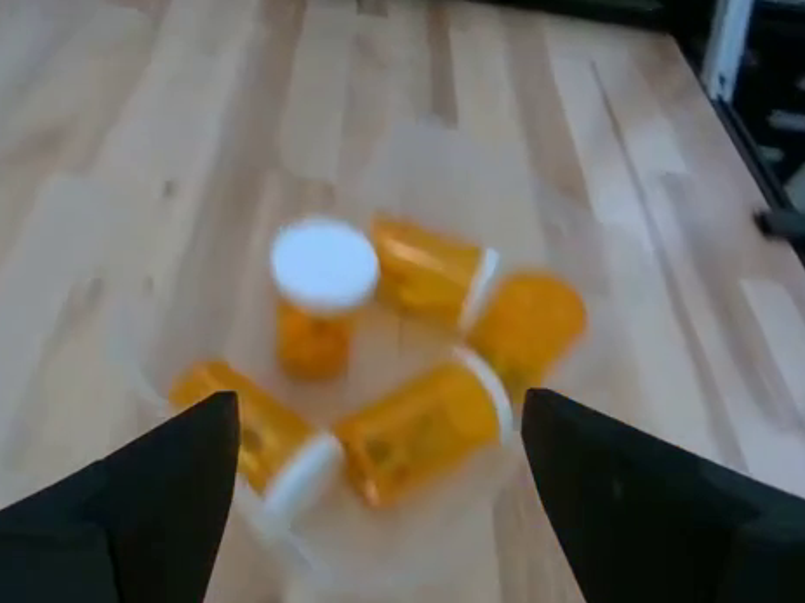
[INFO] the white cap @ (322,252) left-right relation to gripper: left
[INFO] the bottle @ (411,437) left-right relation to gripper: right
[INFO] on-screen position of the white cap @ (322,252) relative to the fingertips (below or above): above
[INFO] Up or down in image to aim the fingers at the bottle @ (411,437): down
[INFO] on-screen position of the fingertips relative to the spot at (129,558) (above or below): above
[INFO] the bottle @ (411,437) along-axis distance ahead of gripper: 0.102m
